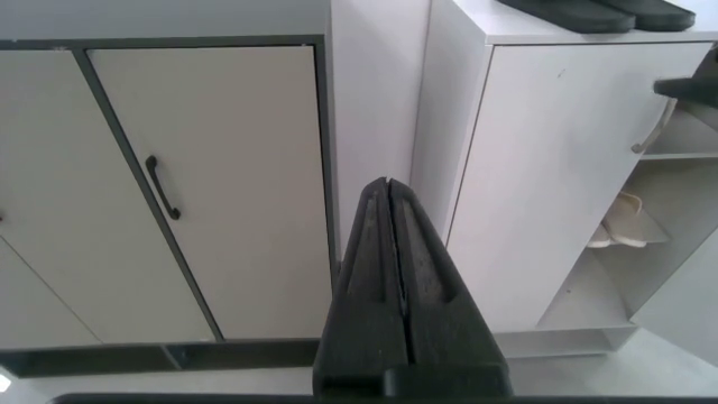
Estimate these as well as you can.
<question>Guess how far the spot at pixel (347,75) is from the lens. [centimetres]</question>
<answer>around 69.0 centimetres</answer>
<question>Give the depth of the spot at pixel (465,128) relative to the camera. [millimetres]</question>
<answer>around 468 millimetres</answer>
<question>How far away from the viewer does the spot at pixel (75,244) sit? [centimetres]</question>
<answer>around 55.9 centimetres</answer>
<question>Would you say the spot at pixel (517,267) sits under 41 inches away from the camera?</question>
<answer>yes</answer>
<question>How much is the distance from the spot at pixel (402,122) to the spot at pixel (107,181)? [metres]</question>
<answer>around 0.523 metres</answer>
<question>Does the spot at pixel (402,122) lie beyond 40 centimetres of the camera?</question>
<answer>yes</answer>
